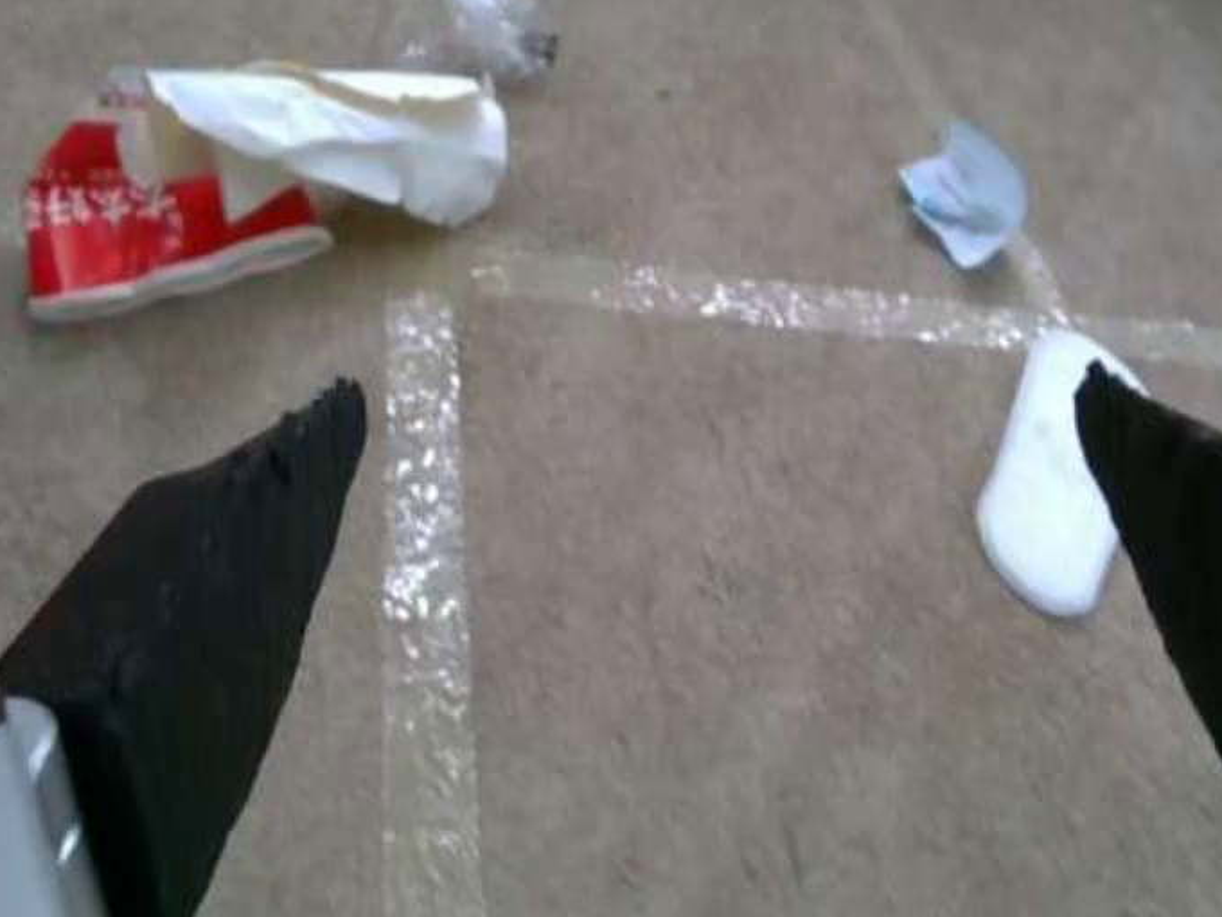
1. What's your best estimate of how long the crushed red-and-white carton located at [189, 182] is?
28.0 cm
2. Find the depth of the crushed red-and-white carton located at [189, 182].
49.7 cm
